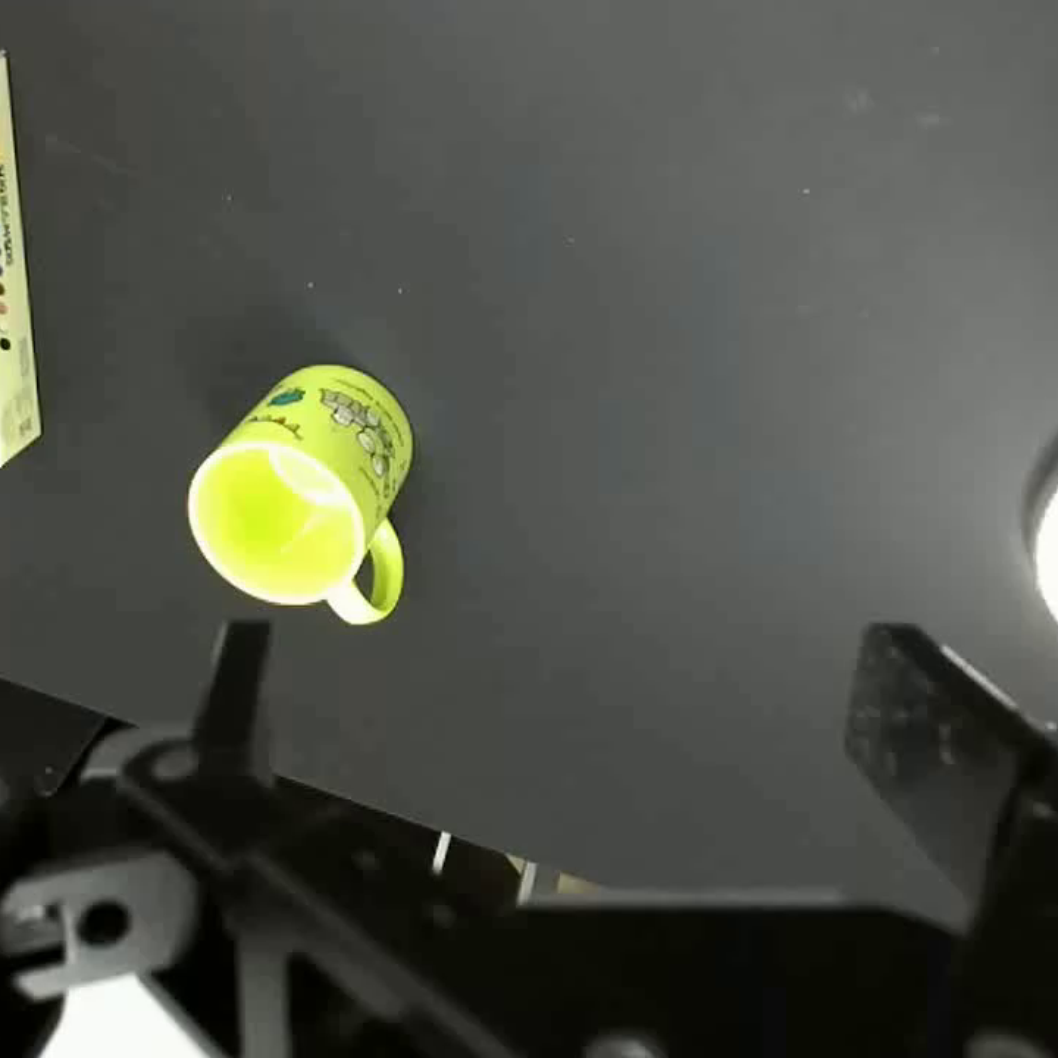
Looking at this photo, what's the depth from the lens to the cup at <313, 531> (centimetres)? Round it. 54
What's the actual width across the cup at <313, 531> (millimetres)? 96
